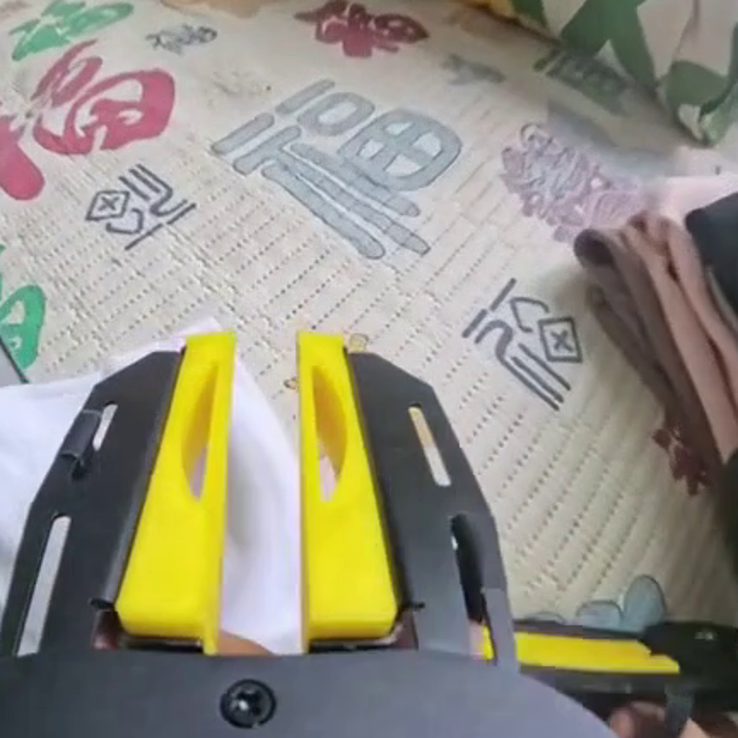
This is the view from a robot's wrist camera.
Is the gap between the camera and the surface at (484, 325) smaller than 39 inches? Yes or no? Yes
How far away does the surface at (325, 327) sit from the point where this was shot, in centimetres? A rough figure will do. About 38 centimetres
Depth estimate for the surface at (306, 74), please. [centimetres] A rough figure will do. About 55 centimetres
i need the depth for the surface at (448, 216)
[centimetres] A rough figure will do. About 45 centimetres
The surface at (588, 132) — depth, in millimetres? About 559 millimetres
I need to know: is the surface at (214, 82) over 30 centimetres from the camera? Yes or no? Yes
